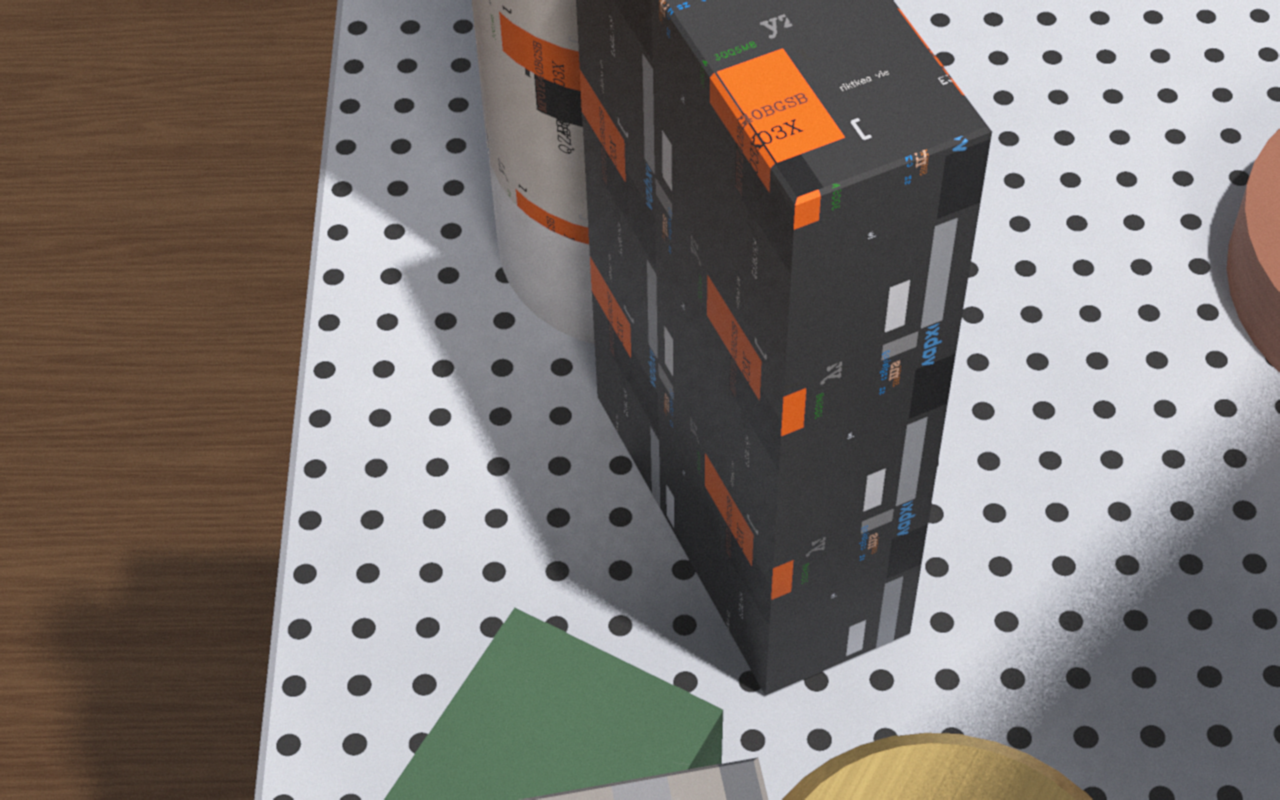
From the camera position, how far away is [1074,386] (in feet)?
1.861

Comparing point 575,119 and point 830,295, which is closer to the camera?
point 830,295

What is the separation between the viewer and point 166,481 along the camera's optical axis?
1.561 metres

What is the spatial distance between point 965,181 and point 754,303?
0.047 m

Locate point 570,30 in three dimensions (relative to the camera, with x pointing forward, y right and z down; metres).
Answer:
(0.486, -0.015, -0.079)

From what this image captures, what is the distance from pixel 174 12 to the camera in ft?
5.976

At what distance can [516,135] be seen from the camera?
1.734 feet

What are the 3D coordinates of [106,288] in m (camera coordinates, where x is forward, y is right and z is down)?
(1.659, -0.389, -0.081)

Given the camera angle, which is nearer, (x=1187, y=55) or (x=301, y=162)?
(x=1187, y=55)

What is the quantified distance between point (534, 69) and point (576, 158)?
26 millimetres

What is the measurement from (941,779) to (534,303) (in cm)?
23.7

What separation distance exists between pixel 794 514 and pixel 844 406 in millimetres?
33

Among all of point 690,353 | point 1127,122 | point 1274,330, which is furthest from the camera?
point 1127,122

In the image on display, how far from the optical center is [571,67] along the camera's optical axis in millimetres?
496

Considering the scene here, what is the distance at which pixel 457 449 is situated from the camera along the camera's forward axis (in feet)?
1.835

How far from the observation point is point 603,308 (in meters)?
0.527

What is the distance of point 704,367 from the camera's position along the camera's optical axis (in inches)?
18.31

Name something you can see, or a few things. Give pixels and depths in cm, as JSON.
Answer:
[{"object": "box", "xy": [781, 298], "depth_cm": 40.2}]
